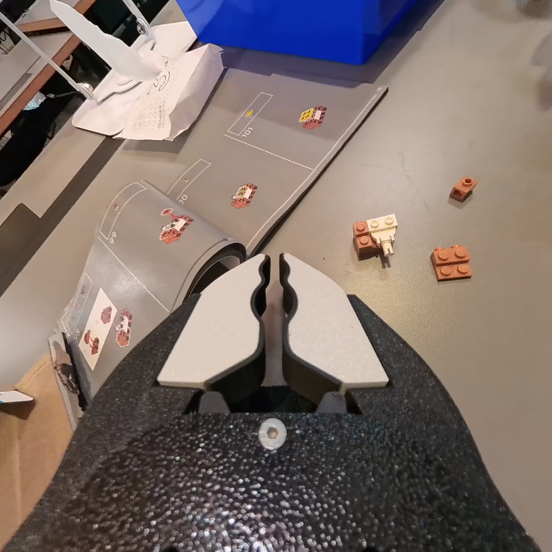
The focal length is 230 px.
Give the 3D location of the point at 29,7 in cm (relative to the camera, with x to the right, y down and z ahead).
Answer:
(-150.0, -163.5, 140.8)

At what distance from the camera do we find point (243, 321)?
0.268 ft

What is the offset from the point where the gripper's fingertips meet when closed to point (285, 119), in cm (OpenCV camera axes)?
(1.0, -13.5, 7.3)

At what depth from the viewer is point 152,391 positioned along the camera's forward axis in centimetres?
6.1

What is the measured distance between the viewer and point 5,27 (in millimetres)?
2253

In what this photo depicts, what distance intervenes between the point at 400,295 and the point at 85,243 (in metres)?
0.309

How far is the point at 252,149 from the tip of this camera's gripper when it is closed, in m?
0.130

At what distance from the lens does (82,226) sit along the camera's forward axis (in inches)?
10.52

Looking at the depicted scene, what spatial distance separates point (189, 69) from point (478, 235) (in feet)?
1.016

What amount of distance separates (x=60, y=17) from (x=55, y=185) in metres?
0.188

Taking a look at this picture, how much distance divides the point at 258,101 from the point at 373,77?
110mm

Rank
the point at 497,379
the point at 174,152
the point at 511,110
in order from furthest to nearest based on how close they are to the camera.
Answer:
the point at 174,152 > the point at 511,110 > the point at 497,379

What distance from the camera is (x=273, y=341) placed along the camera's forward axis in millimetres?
151

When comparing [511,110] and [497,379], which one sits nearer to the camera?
[497,379]

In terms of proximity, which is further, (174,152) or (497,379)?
(174,152)

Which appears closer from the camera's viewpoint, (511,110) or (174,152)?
(511,110)

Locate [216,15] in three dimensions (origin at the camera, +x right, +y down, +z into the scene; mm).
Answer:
(-68, -300, 267)

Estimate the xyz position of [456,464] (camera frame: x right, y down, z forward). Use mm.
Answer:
(38, 39, 48)

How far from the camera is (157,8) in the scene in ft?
4.904

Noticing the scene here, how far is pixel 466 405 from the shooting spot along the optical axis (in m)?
0.110

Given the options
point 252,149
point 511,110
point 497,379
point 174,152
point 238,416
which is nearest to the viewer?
point 238,416

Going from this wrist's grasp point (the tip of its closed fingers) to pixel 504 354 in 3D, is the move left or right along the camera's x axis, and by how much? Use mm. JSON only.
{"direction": "right", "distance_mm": 111}

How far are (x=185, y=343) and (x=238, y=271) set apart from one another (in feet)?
0.143

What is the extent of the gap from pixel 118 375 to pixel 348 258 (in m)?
0.134

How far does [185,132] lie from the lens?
10.44 inches

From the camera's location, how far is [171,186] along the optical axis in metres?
0.229

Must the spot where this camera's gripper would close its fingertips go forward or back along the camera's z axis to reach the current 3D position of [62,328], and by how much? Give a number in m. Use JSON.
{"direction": "forward", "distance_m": 0.072}
